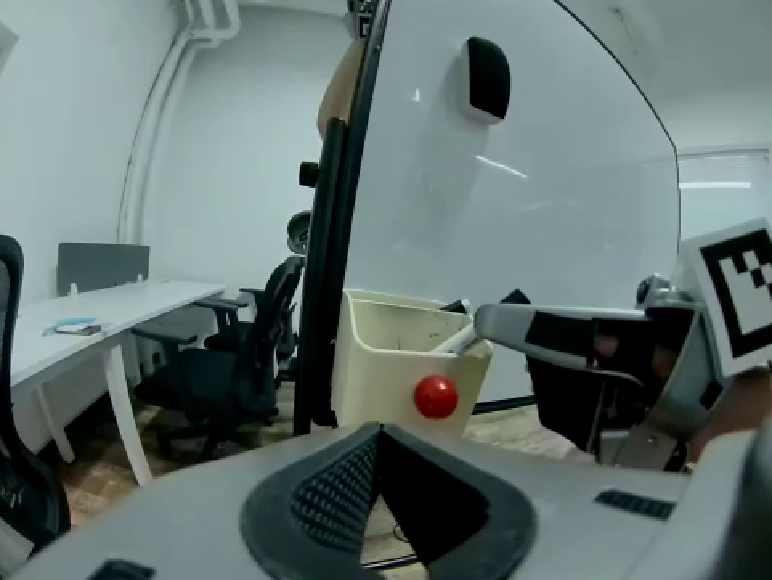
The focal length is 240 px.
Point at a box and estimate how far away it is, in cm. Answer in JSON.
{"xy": [386, 362], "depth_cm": 15.9}
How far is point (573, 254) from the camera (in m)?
0.33
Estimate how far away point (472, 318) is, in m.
0.22
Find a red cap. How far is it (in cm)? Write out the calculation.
Position in the image: (437, 396)
Edge pixels: (414, 397), (458, 397)
Size in the image = 458 - 414 = 44 px
Real size ≈ 3.1 cm
Depth = focal length · real size / size in the image = 240 · 3.1 / 44 = 16.9 cm
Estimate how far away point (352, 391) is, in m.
0.16
